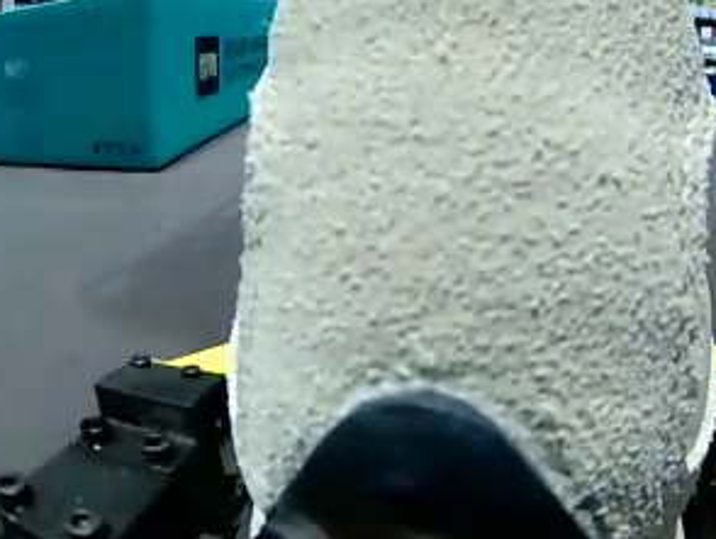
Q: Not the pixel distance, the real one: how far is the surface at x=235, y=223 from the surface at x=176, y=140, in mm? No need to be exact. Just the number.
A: 161
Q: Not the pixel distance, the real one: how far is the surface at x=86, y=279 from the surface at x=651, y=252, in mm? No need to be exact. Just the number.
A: 245
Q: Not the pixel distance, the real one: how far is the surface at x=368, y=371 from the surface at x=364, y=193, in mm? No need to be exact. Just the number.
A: 21
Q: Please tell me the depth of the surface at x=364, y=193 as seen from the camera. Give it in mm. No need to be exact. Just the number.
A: 62
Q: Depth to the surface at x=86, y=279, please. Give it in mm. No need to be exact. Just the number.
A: 231
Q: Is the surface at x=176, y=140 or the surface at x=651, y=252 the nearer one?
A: surface at x=651, y=252
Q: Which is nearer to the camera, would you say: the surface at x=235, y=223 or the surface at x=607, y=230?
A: surface at x=607, y=230
